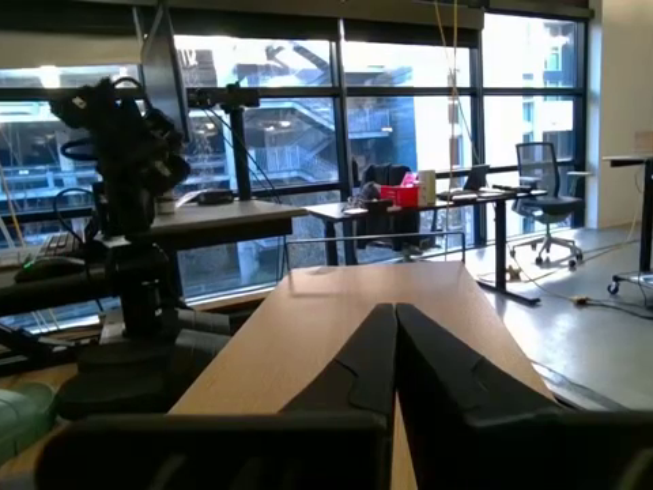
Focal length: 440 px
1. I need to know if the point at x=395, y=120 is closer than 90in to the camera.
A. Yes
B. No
B. No
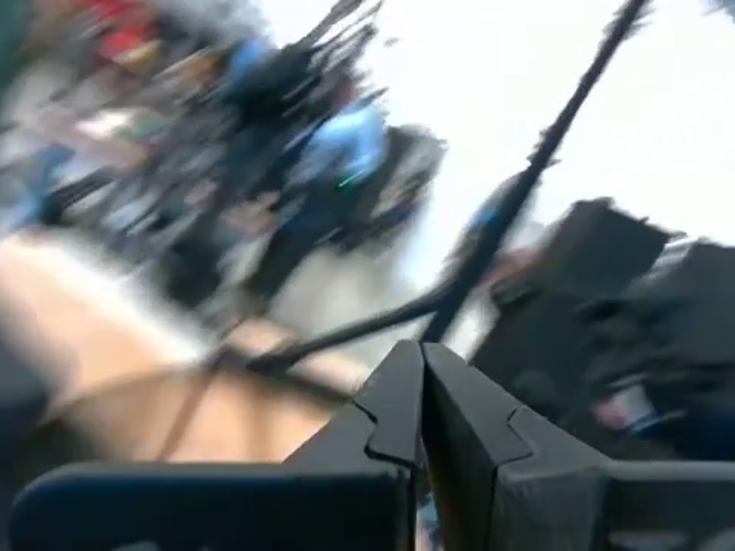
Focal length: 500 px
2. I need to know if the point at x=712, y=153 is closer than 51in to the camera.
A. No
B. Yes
A. No
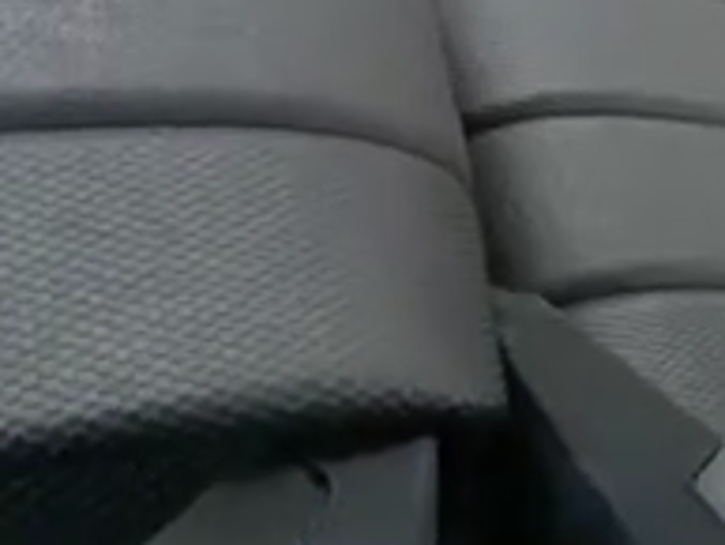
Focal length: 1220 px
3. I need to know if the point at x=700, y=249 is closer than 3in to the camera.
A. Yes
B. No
B. No
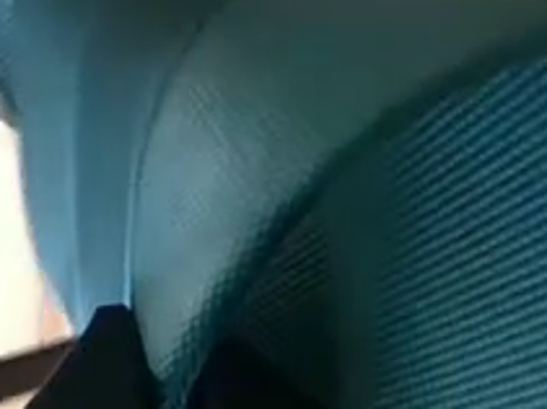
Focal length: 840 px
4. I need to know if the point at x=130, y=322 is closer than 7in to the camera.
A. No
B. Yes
B. Yes
